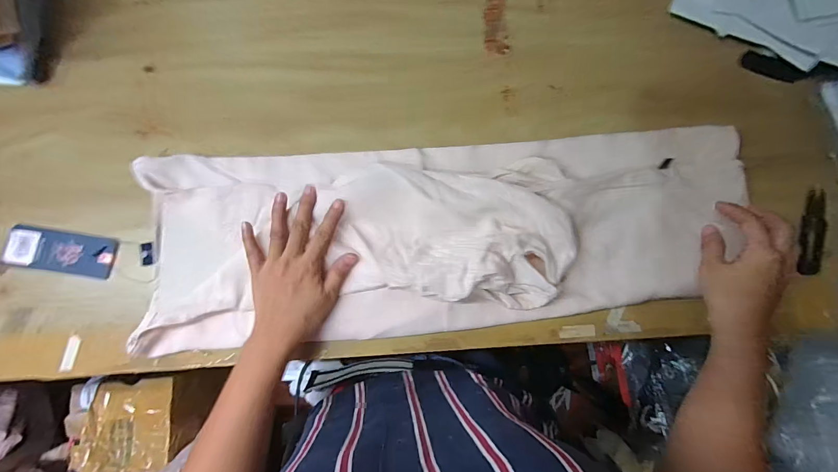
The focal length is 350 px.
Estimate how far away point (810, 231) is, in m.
0.381
